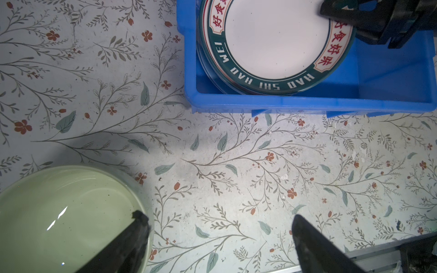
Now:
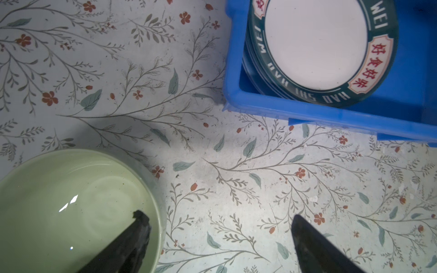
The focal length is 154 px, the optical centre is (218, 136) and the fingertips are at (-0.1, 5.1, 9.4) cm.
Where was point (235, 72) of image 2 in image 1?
[192, 78]
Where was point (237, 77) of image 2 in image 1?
[194, 82]
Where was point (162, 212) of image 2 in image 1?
[149, 215]
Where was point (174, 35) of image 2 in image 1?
[139, 52]
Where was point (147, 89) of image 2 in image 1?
[120, 104]
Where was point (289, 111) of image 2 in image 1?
[250, 104]
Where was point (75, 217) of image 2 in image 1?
[64, 234]
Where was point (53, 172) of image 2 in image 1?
[37, 192]
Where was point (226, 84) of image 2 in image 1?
[185, 90]
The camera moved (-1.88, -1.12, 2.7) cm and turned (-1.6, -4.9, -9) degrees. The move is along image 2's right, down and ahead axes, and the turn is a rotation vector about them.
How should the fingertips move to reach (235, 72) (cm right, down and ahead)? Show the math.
Match in image 1: (192, 78)
Lens distortion: small, but non-square pixels can throw off triangulation
Estimated depth ~ 12.9 cm
Right of the camera ~ 1.4 cm
Down from the camera ~ -5.1 cm
Offset = (right, down, depth) - fingertips = (1.4, -5.1, 12.9) - (-0.1, 5.1, 9.4) = (1.5, -10.2, 3.5) cm
If I closed now, would that point be between the fingertips? no
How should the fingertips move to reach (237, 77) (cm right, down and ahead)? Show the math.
Match in image 1: (194, 82)
Lens distortion: small
With the camera's turn undone = (194, 82) rotated by (1.6, 4.9, 9) degrees = (216, 75)
Parallax in x = 216 - 237 = -21 px
Pixels from centre = 216 - 218 = -2 px
Depth = (focal length * move right - pixels from centre * move ahead) / parallax = (154 * (-1.88) - (-2) * 2.7) / (-21) = (-289.52 - (-5.4)) / (-21) = -284.12 / (-21) = 13.5 cm
Right of the camera ~ 1.6 cm
Down from the camera ~ -4.9 cm
Offset = (right, down, depth) - fingertips = (1.6, -4.9, 13.5) - (-0.1, 5.1, 9.4) = (1.7, -10.0, 4.1) cm
If I closed now, would that point be between the fingertips? no
